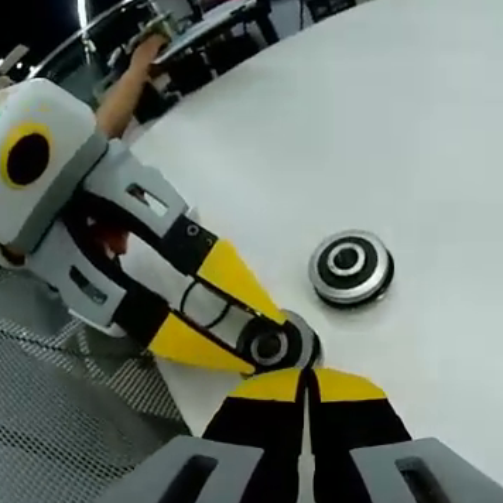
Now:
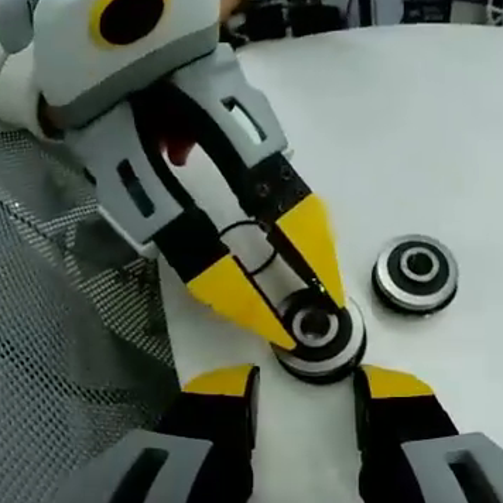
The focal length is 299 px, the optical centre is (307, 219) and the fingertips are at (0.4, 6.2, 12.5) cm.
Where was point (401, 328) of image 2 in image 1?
[352, 321]
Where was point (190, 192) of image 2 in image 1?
[129, 274]
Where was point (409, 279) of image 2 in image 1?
[339, 276]
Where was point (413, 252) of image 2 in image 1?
[337, 250]
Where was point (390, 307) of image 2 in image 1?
[335, 306]
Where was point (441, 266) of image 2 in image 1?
[368, 253]
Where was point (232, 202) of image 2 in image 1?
[172, 270]
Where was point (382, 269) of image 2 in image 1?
[315, 275]
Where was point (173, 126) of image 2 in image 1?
[102, 224]
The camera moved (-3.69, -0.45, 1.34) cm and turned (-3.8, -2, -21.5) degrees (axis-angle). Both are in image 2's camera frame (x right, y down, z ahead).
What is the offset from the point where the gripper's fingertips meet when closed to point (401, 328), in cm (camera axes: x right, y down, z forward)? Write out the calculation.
Same point in image 1: (352, 321)
Lens distortion: too large to triangulate
Estimated depth: about 13.6 cm
Right of the camera: about 4.7 cm
Down from the camera: about 5.4 cm
Offset = (right, down, depth) - fingertips = (4.7, 5.4, 13.6) - (0.4, 6.2, 12.5) = (4.3, -0.8, 1.1) cm
If I closed now, would that point be between the fingertips? maybe
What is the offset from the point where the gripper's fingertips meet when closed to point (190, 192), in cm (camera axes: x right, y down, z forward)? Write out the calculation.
Same point in image 1: (129, 274)
Lens distortion: too large to triangulate
Estimated depth: about 22.1 cm
Right of the camera: about -9.2 cm
Down from the camera: about -2.1 cm
Offset = (right, down, depth) - fingertips = (-9.2, -2.1, 22.1) - (0.4, 6.2, 12.5) = (-9.6, -8.3, 9.6) cm
If I closed now, would that point be between the fingertips? no
